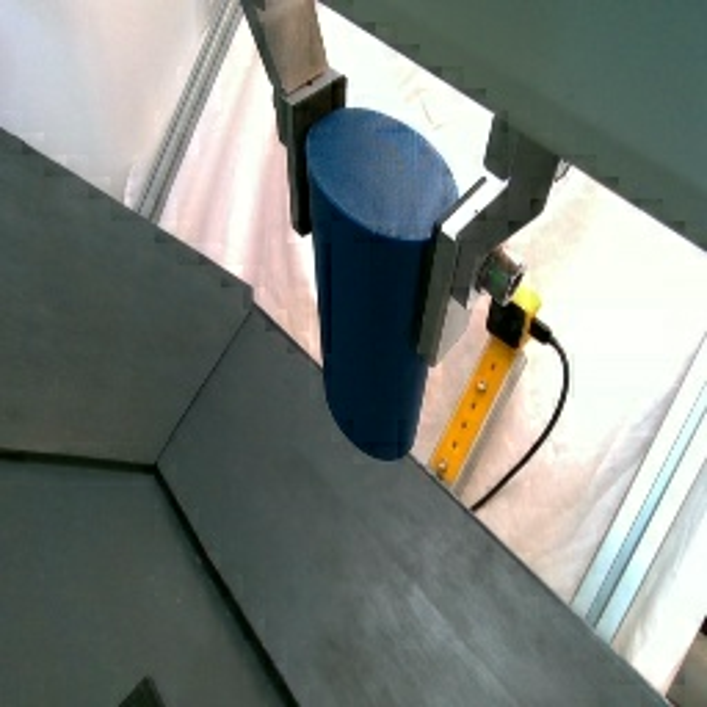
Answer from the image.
The spot at (x=236, y=484) is less than 30 cm from camera, true? (Y/N)
N
What distance separates the spot at (x=498, y=653) from the camera in cm? A rough figure will do. Just the number.
34
Please tell me whether the spot at (x=446, y=302) or the spot at (x=81, y=86) is farther from the camera.
spot at (x=81, y=86)
The spot at (x=280, y=528) and the spot at (x=390, y=655): which of them is farther from the lens?
spot at (x=280, y=528)
please estimate depth for the spot at (x=700, y=294)
Measure in cm. A rough figure will do. Just the number.
44
